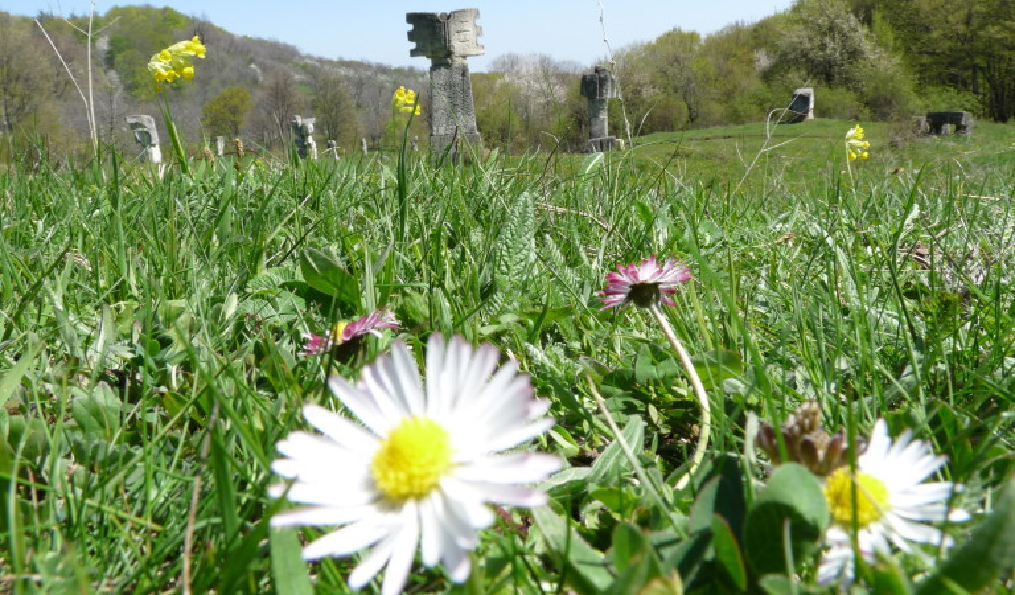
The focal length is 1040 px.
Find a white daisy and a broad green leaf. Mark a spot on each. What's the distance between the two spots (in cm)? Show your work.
White daisy: at (886, 503), depth ≈ 13.1 cm
Broad green leaf: at (785, 517), depth ≈ 12.6 cm
Difference across the image ≈ 1.4 cm
Depth difference = 13.1 - 12.6 = 0.5 cm
Total distance = √(difference across the image² + depth difference²) = √(1.4² + 0.5²) = 1.5 cm
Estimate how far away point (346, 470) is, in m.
0.12
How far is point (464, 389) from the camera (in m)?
0.13
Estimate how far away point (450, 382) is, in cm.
12.7
